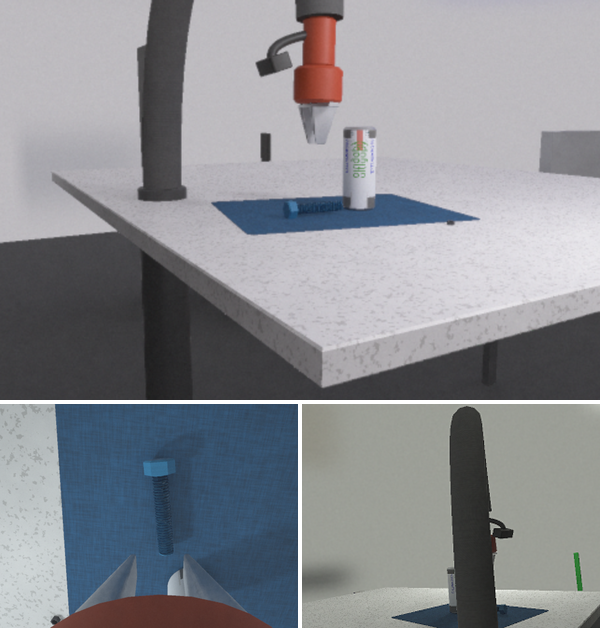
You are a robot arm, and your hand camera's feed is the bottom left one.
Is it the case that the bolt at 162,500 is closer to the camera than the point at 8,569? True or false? true
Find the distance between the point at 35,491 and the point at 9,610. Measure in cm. approx 16.6 centimetres
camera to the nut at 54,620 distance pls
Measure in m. The nut at 54,620 sits about 0.276 metres away.
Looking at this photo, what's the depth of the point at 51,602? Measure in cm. The depth is 26.8 centimetres.
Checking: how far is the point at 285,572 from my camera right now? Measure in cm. About 23.3 centimetres.
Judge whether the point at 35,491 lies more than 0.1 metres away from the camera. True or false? true
